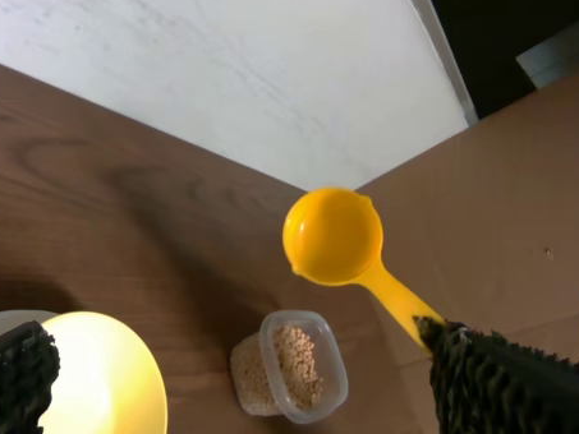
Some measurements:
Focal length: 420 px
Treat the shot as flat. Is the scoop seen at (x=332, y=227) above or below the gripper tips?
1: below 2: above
2
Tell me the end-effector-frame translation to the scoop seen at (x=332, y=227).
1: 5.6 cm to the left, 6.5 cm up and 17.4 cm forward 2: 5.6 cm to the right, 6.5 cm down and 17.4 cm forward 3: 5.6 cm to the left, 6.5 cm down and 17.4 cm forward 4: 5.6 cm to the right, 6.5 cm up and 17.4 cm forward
2
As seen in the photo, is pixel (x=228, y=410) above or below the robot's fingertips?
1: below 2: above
1
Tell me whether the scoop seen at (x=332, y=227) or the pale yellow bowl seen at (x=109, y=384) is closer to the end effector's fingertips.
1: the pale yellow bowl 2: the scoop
2
